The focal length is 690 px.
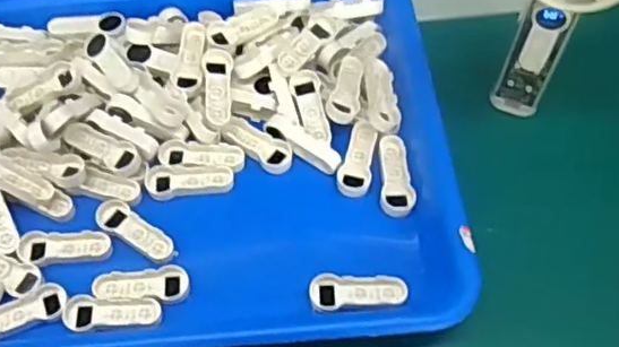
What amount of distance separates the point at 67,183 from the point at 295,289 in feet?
0.48

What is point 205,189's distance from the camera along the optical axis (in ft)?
1.31

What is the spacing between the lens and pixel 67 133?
16.07 inches

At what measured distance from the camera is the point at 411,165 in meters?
0.41

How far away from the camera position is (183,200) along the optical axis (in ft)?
1.31

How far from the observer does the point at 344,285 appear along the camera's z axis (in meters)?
0.37

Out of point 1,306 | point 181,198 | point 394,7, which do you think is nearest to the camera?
point 1,306

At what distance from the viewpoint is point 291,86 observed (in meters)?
0.42

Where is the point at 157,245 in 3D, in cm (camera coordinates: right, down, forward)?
(-8.5, 4.1, 38.1)

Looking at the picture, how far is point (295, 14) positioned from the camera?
45.1 centimetres

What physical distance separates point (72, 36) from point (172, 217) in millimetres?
151

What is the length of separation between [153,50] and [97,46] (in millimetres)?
35

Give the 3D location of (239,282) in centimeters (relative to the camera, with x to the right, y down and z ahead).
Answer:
(-3.9, 6.0, 37.8)

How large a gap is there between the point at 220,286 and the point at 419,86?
6.73 inches

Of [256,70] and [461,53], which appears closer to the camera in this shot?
[256,70]

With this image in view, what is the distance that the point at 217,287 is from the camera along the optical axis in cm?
37.4

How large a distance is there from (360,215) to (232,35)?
14.1cm

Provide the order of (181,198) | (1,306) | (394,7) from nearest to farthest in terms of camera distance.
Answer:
1. (1,306)
2. (181,198)
3. (394,7)

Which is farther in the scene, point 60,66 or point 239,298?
point 60,66

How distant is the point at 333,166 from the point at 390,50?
0.10 m

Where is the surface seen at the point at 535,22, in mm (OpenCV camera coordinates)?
(120, -81, 375)

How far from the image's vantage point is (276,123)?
1.343ft
